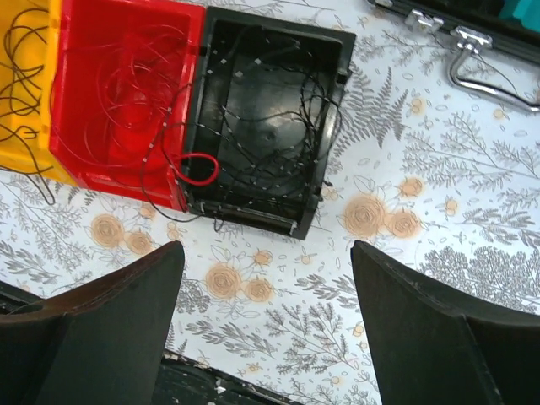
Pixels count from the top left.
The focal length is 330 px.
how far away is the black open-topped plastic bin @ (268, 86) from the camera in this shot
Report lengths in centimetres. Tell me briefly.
Approximately 33.4 cm.
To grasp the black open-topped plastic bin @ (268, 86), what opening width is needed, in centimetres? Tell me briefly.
Around 11.7 cm across.
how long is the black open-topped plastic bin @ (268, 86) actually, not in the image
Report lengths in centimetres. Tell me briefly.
18.0 cm.
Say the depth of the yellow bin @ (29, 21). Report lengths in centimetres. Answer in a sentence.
I'd estimate 34.6 cm.
